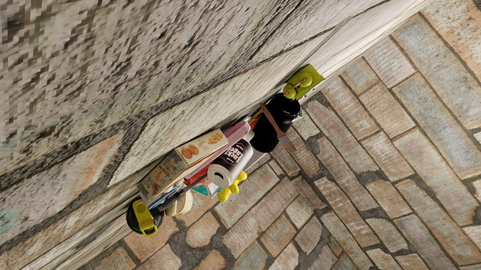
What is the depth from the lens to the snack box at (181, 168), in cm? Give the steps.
Edges: (140, 194), (220, 131)
True size across the line of sight ≈ 20.3 cm
Size in pixels = √((220 − 140)² + (194 − 131)²) = 102 px
Focal length ≈ 340 px
Depth = focal length × true size ÷ size in pixels = 340 × 20.3 ÷ 102 = 67.7 cm
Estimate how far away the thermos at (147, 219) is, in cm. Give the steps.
Edges: (127, 208), (159, 226)
True size across the line of sight ≈ 10.3 cm
Size in pixels = √((159 − 127)² + (226 − 208)²) = 37 px
Depth = focal length × true size ÷ size in pixels = 340 × 10.3 ÷ 37 = 94.6 cm
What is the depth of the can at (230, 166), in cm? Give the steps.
Edges: (246, 141), (213, 183)
True size across the line of sight ≈ 13.6 cm
Size in pixels = √((246 − 213)² + (183 − 141)²) = 53 px
Depth = focal length × true size ÷ size in pixels = 340 × 13.6 ÷ 53 = 87.2 cm
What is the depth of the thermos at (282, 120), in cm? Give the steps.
Edges: (293, 98), (257, 150)
True size across the line of sight ≈ 17.5 cm
Size in pixels = √((293 − 257)² + (150 − 98)²) = 63 px
Depth = focal length × true size ÷ size in pixels = 340 × 17.5 ÷ 63 = 94.4 cm
